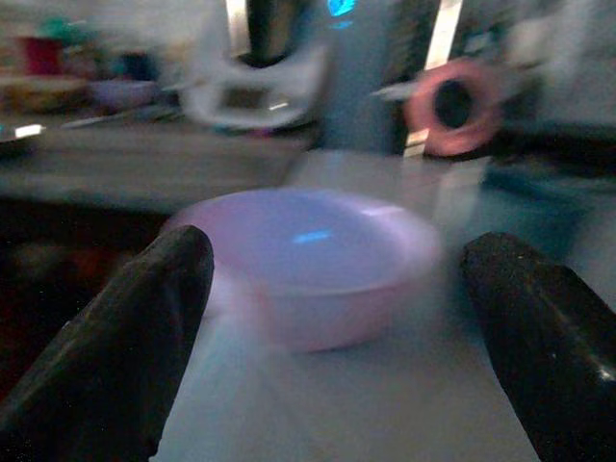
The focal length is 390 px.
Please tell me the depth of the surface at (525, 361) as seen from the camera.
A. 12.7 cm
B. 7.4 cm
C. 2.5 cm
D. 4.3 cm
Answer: B.
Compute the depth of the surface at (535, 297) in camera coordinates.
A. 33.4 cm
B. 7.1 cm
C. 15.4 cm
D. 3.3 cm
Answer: B.
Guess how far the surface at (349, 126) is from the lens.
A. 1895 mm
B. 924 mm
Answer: B.
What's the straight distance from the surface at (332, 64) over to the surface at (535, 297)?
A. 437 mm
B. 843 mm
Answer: B.
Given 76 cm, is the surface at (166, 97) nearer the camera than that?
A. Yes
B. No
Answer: B.
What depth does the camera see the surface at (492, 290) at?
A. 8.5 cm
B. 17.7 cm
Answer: A.
